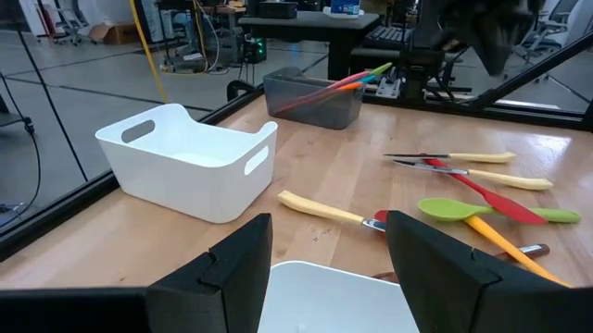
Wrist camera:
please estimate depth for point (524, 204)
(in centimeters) Maybe 37.7 centimeters.
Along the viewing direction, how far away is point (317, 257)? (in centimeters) Close to 29.5 centimeters.
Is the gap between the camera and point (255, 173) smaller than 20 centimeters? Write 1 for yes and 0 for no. 0
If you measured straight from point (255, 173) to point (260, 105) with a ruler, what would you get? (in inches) My estimate is 13.9 inches.
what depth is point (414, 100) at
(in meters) Estimated at 0.675 meters.
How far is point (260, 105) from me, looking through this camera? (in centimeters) Looks like 66.6 centimeters.
